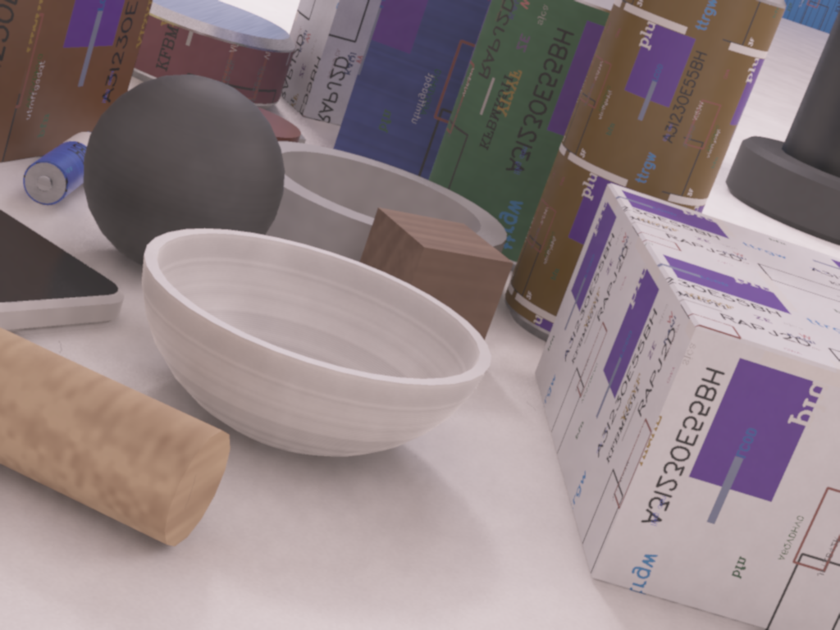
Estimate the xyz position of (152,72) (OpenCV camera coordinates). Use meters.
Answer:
(-0.119, -0.108, 0.672)

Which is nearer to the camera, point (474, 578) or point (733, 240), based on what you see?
point (474, 578)

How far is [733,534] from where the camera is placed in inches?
13.59

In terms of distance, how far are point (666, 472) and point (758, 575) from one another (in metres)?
0.035

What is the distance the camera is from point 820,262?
1.464 feet

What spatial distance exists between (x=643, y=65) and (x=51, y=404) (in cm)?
25.6

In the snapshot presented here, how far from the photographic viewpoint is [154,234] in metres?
0.421

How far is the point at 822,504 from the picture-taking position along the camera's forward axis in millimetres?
343

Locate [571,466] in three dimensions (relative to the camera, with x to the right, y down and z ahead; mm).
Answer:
(40, 40, 396)

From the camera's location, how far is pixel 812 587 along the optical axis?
1.149 feet

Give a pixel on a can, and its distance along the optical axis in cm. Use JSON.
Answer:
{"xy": [216, 47], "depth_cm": 66.8}

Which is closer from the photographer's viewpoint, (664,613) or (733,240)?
(664,613)

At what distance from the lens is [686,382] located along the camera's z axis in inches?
13.10

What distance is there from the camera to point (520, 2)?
0.561 m

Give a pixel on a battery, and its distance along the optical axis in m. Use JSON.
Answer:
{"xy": [57, 171], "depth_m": 0.466}

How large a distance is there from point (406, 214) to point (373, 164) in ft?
0.314

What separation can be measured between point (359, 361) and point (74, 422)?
12.3cm

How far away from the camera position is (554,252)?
0.503 metres

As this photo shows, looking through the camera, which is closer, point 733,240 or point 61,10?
point 733,240
